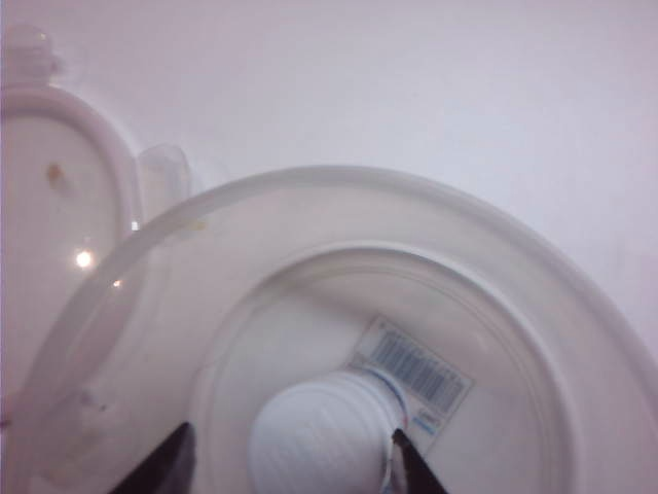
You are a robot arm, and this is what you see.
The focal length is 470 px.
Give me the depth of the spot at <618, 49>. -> 16.8cm
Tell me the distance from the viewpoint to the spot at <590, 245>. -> 16.0cm
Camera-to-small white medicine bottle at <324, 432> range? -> 10.6cm
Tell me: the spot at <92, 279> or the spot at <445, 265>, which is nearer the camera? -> The spot at <445, 265>
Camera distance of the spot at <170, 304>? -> 19.8cm
